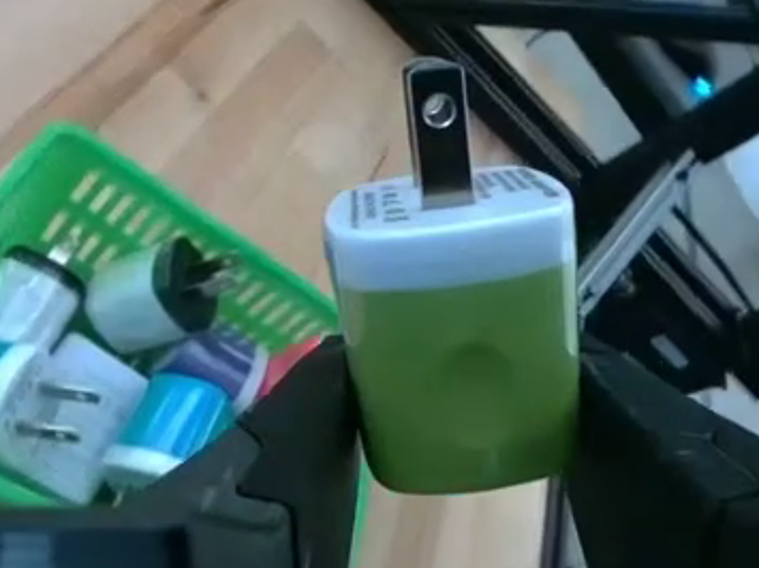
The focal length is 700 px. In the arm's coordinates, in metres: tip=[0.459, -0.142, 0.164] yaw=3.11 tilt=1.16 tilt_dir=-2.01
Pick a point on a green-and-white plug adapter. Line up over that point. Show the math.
Green-and-white plug adapter: at (454, 329)
Spot straight below the gripper: (46, 558)
Offset right in the image ~ -0.023 m (measured parallel to the ground, though from here the point appears right of the landing spot)
Offset up in the image ~ -0.012 m (measured parallel to the ground, though from here the point appears above the landing spot)
Image right, in the arm's axes = (cos(yaw), sin(yaw)) = (cos(3.11), sin(3.11)) = (-1.000, 0.032)
Image up, in the arm's axes = (-sin(yaw), cos(yaw)) = (-0.032, -1.000)
Move = offset right * image right + offset up * image up = -0.023 * (-1.000, 0.032) + (-0.012) * (-0.032, -1.000) = (0.023, 0.011) m
New position = tip + move = (0.459, -0.142) + (0.023, 0.011) = (0.482, -0.131) m
Length of the move = sqrt(0.023**2 + 0.011**2) = 0.025 m
Lined up to begin with (within 0.02 m)? 0.025 >= 0.02, so no
